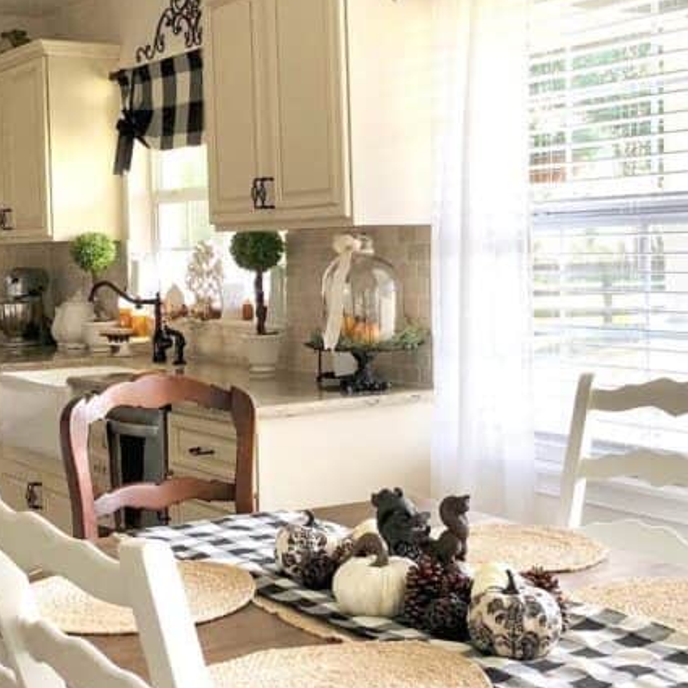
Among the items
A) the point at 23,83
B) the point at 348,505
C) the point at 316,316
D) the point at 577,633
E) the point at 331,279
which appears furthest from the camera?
the point at 23,83

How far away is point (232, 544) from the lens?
2.33 m

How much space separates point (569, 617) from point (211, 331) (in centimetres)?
339

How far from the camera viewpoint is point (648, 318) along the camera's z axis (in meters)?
3.25

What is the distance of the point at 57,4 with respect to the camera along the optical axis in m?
6.14

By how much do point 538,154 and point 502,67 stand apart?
0.27m

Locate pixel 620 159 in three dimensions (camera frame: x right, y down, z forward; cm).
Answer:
(71, -47, 329)

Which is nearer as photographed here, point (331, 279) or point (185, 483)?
point (185, 483)

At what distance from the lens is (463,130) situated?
355 cm

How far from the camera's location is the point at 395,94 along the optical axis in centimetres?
370

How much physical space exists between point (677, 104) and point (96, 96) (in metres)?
3.21

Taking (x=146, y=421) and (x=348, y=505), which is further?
(x=146, y=421)

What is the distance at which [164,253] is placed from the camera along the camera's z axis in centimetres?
564

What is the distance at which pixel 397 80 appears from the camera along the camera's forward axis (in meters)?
3.70

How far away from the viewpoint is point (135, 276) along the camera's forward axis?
18.7 ft

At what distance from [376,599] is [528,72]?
1954 mm

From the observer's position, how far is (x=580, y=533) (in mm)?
2361

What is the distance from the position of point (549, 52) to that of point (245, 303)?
71.5 inches

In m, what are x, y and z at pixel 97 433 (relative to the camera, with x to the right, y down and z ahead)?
(-0.84, 0.30, 4.49)

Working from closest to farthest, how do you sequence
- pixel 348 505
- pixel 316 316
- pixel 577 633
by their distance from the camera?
pixel 577 633 → pixel 348 505 → pixel 316 316

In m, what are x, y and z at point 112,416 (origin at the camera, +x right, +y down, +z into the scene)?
(-0.76, 0.24, 4.30)

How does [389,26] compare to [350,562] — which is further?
[389,26]

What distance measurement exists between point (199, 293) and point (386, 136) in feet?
5.46
